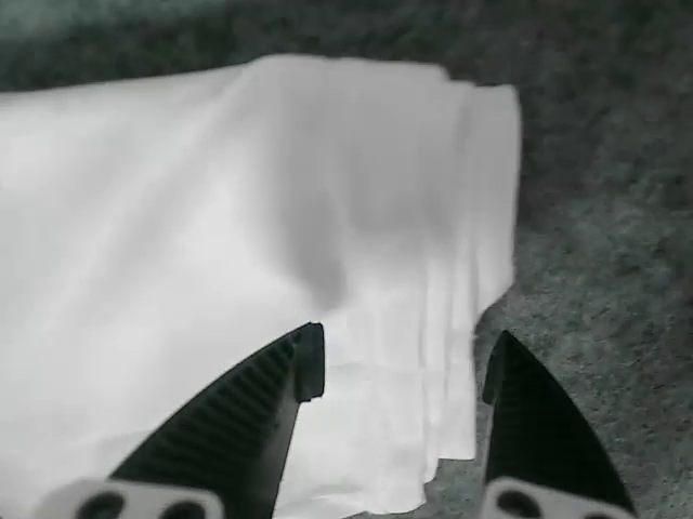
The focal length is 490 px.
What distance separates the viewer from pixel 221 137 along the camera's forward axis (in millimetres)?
120

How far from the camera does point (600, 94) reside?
0.117 metres

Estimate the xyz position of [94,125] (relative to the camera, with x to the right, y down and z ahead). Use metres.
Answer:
(-0.063, -0.032, 0.118)

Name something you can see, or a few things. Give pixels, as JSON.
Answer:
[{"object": "folded white shirt", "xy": [218, 207]}]

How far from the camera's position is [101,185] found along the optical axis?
0.124 metres

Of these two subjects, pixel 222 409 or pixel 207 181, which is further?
pixel 207 181

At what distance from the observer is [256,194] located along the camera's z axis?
123 millimetres

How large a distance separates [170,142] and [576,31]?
0.098 metres

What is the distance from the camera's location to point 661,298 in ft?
0.508

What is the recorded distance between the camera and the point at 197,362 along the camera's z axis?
0.152 m

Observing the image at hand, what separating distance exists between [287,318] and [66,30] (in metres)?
0.087

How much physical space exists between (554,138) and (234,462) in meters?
0.104

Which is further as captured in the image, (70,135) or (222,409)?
(70,135)

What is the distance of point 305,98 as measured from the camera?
117 mm

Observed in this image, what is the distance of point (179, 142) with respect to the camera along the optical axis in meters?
0.119

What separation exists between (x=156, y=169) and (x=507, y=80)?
8.7cm

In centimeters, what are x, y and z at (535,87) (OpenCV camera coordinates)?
(4.2, -4.1, 11.6)
